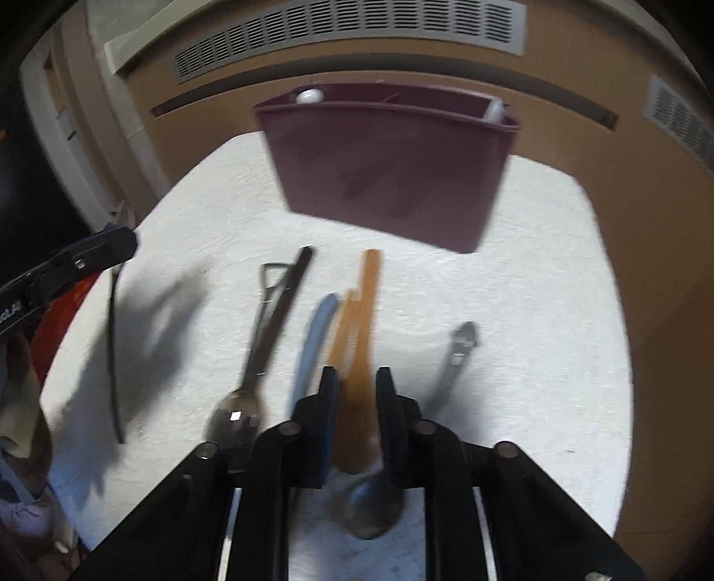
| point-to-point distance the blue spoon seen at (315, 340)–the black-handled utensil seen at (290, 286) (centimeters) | 4.8 |
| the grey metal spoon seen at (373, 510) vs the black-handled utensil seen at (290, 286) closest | grey metal spoon |
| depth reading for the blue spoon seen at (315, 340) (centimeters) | 16.3 |
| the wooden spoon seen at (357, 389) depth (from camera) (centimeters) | 14.6 |
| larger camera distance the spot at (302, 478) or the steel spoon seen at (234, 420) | steel spoon seen at (234, 420) |
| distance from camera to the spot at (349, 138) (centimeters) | 15.4 |
